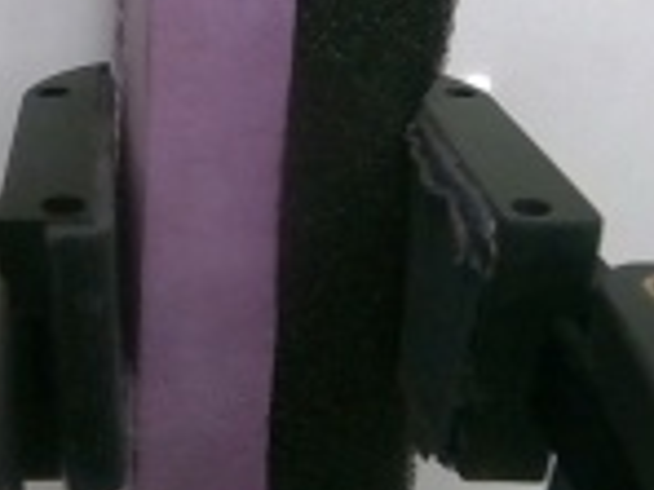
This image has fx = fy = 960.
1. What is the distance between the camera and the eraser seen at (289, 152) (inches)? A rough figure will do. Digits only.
4
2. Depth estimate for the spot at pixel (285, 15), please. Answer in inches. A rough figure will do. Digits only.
4
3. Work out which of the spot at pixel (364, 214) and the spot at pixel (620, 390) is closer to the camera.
spot at pixel (620, 390)
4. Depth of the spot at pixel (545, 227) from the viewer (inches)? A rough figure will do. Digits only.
3
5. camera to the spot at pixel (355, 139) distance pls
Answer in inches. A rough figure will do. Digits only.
4
